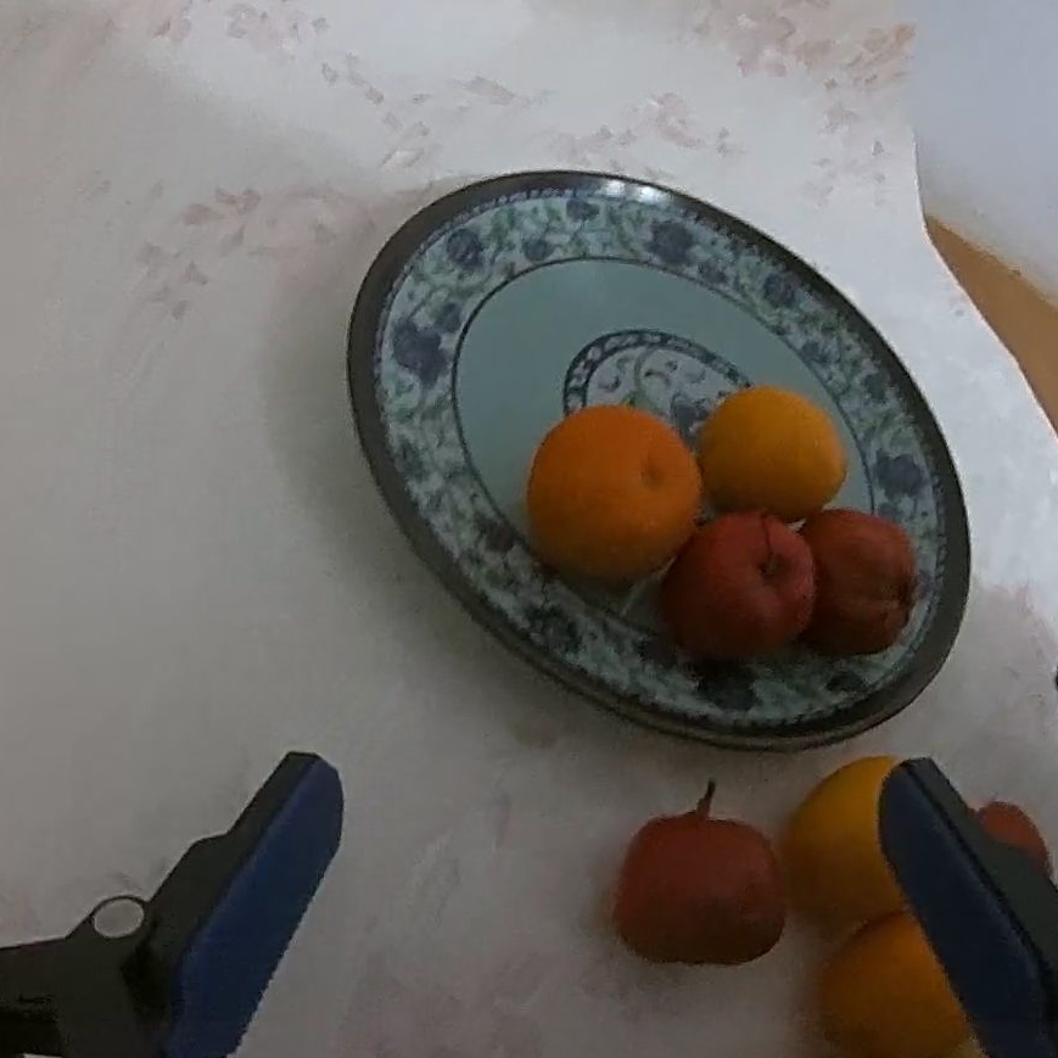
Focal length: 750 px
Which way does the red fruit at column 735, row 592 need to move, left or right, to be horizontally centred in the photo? left
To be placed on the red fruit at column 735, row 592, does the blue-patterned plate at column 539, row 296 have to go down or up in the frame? down
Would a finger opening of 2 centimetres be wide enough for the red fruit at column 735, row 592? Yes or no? no
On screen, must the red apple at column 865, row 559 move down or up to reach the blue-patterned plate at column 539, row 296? up
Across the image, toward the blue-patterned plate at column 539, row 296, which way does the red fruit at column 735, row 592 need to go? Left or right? left
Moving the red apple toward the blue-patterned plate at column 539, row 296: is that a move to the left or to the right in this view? left
